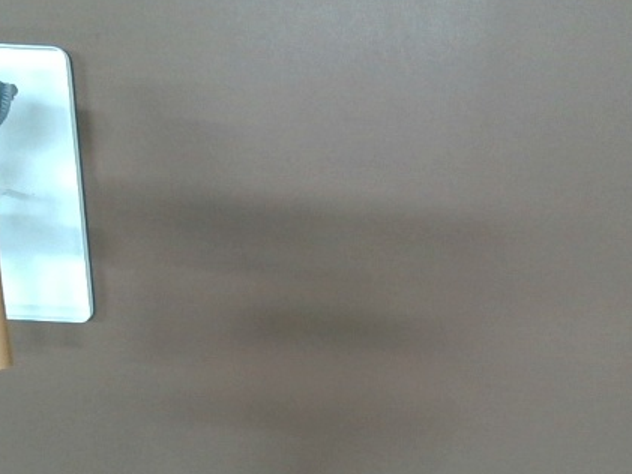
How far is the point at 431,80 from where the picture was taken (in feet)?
1.574

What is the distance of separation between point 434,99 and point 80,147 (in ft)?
0.993

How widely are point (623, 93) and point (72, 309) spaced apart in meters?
0.516

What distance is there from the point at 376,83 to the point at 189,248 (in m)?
0.216

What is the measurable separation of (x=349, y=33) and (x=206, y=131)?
14.2 cm

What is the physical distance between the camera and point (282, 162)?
50.4 cm

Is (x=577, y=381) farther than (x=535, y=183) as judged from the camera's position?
Yes

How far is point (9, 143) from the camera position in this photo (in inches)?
20.10

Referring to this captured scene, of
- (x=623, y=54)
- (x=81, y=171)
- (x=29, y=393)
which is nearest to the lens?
(x=623, y=54)

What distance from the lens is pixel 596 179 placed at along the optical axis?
49.0cm

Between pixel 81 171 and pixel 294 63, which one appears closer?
pixel 294 63

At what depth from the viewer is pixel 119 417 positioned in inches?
22.64

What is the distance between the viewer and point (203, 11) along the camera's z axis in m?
0.478

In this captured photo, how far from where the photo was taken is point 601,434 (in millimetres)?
549

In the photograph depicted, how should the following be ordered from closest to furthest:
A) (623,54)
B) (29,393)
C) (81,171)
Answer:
(623,54) → (81,171) → (29,393)

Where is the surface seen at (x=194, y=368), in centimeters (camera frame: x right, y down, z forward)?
(-11.6, 12.6, 55.6)

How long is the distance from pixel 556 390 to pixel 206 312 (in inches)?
13.43

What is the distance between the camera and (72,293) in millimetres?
537

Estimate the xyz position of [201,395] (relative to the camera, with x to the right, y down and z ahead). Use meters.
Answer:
(-0.111, 0.155, 0.563)

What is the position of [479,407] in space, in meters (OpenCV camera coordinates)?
(0.159, 0.166, 0.549)

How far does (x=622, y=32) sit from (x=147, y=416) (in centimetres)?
54.5

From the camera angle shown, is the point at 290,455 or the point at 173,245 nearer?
the point at 173,245

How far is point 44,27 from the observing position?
0.489m
